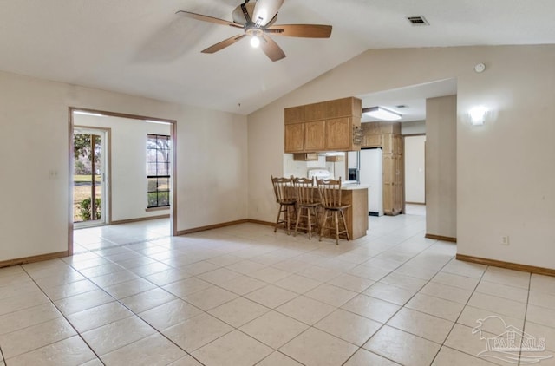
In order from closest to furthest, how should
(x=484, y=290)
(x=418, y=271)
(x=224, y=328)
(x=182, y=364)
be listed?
1. (x=182, y=364)
2. (x=224, y=328)
3. (x=484, y=290)
4. (x=418, y=271)

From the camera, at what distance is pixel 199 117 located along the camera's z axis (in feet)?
19.3

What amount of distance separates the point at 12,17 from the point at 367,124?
7.35 m

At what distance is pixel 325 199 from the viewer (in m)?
5.09

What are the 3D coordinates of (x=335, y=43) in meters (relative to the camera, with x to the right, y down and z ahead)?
(0.87, -2.11, 4.45)

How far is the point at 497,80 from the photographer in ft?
12.0

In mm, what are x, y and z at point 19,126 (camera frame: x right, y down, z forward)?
(-3361, -740, 3822)

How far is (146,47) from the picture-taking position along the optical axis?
11.9 ft

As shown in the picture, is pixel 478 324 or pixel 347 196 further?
pixel 347 196

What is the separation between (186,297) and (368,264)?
89.6 inches

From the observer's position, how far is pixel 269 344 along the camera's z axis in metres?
2.09

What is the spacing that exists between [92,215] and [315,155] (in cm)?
529

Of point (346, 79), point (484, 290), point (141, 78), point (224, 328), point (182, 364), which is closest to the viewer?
point (182, 364)

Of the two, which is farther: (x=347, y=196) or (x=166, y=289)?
(x=347, y=196)

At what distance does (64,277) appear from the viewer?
3.39m

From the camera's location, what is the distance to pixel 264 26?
279cm

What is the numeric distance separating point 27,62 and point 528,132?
609cm

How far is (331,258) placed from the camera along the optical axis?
4082 mm

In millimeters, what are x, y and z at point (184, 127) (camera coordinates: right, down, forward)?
(-1790, -1074, 5633)

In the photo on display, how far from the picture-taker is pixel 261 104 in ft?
20.9

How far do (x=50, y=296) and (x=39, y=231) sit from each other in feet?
5.15

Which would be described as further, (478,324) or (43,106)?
(43,106)

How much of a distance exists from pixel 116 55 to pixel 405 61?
13.1 feet
